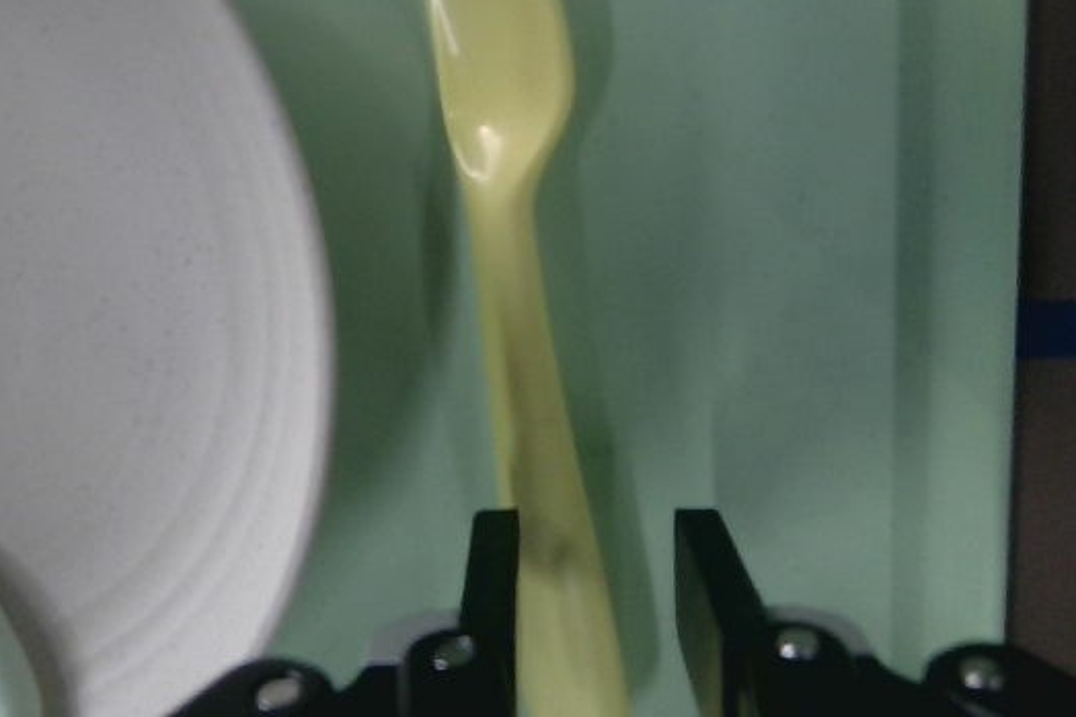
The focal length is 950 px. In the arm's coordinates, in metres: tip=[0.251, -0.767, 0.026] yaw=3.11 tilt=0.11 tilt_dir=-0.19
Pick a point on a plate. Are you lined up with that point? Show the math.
Plate: pixel (99, 290)
Going straight down, the gripper lands at: (599, 547)
Offset right in the picture ≈ -0.092 m
Offset up in the picture ≈ 0.046 m
Picture right, in the arm's axes = (cos(yaw), sin(yaw)) = (cos(3.11), sin(3.11)) = (-1.000, 0.032)
Picture up, in the arm's axes = (-sin(yaw), cos(yaw)) = (-0.032, -1.000)
Move = offset right * picture right + offset up * picture up = -0.092 * (-1.000, 0.032) + 0.046 * (-0.032, -1.000) = (0.091, -0.049) m
Goal = tip + move = (0.251, -0.767) + (0.091, -0.049) = (0.342, -0.816) m
Length of the move = sqrt(0.091^2 + (-0.049)^2) = 0.103 m
Lined up (within 0.02 m)? 0.103 >= 0.02, so no
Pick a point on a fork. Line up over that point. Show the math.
Fork: pixel (502, 40)
Going straight down, the gripper lands at: (599, 547)
Offset right in the picture ≈ -0.015 m
Offset up in the picture ≈ 0.090 m
Picture right, in the arm's axes = (cos(yaw), sin(yaw)) = (cos(3.11), sin(3.11)) = (-1.000, 0.032)
Picture up, in the arm's axes = (-sin(yaw), cos(yaw)) = (-0.032, -1.000)
Move = offset right * picture right + offset up * picture up = -0.015 * (-1.000, 0.032) + 0.090 * (-0.032, -1.000) = (0.012, -0.090) m
Goal = tip + move = (0.251, -0.767) + (0.012, -0.090) = (0.263, -0.857) m
Length of the move = sqrt(0.012^2 + (-0.090)^2) = 0.091 m
Already lined up (within 0.02 m)? 0.091 >= 0.02, so no
